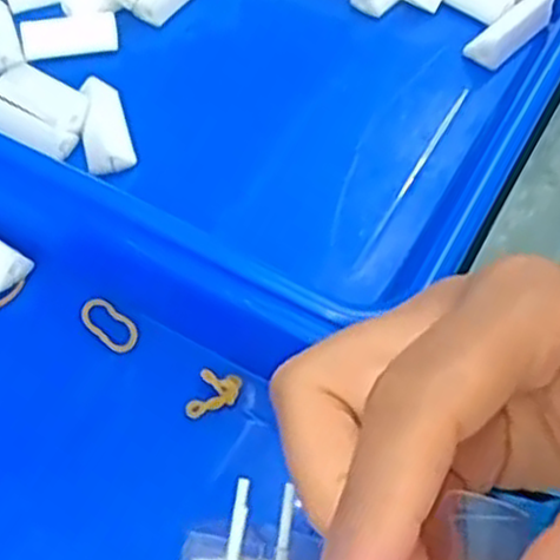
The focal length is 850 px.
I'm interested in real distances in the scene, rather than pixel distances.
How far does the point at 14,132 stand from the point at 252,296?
0.463ft

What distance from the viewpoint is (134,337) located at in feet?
1.04

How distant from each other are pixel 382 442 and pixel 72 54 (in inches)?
11.82

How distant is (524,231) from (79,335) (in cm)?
18.1

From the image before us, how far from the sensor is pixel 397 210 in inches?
13.94

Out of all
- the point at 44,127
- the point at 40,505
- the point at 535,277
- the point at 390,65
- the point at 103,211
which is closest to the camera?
the point at 535,277

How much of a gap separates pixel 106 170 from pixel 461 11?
7.65 inches

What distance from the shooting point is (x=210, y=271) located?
30.5cm

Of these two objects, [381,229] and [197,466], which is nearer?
[197,466]

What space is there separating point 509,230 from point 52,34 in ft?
0.75

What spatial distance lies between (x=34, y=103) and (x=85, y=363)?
12.9 centimetres

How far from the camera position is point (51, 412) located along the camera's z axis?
29.9 cm

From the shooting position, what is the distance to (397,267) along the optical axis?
33.6 centimetres

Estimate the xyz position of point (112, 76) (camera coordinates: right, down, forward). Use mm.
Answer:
(-79, -96, 391)

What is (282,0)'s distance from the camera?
1.426ft

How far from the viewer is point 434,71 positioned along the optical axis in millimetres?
401

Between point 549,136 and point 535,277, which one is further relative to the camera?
point 549,136

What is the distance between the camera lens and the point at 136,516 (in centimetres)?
28.0

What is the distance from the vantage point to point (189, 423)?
29.8 cm

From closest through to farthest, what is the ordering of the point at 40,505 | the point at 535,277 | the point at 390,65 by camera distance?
the point at 535,277
the point at 40,505
the point at 390,65

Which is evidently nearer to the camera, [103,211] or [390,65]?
[103,211]

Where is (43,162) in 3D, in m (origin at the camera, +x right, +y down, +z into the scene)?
(-0.095, -0.047, 0.331)

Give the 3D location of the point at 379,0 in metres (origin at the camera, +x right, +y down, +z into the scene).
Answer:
(0.048, -0.137, 0.416)
